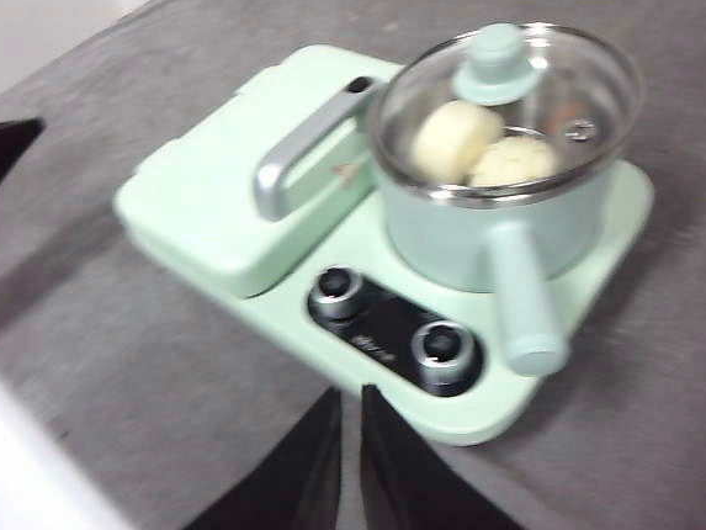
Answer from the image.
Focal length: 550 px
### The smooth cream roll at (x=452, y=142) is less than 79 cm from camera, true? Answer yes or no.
Yes.

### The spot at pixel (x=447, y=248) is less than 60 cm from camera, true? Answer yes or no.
Yes.

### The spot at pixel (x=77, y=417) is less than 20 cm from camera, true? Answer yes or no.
No.

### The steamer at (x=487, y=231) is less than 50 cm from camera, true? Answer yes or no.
Yes.

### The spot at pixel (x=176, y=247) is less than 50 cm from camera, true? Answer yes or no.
Yes.

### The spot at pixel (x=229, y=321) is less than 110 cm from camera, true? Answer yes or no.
Yes.

